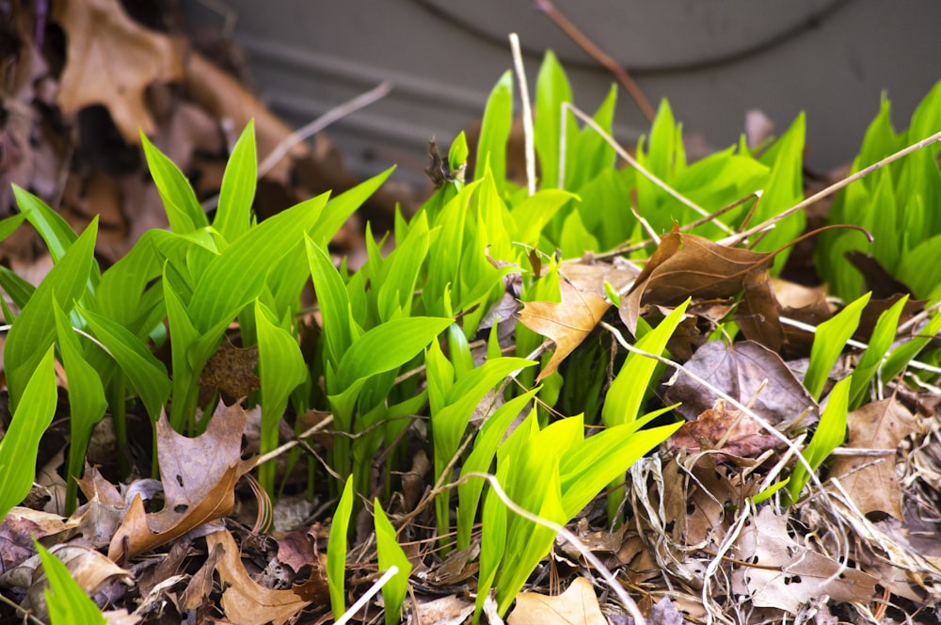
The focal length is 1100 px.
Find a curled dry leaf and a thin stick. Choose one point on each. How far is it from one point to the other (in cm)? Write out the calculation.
Curled dry leaf: pixel (187, 484), depth ≈ 58.4 cm
Thin stick: pixel (641, 168), depth ≈ 72.1 cm
Offset in the image plane ≈ 32.2 cm
Depth offset = 72.1 − 58.4 = 13.7 cm
Straight-line distance = √(offset in the image plane² + depth offset²) = √(32.2² + 13.7²) = 35.0 cm
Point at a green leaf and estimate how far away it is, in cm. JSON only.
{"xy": [79, 400], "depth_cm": 57.4}
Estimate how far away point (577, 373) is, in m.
0.647
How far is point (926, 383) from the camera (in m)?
0.700
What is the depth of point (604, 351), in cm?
63.1
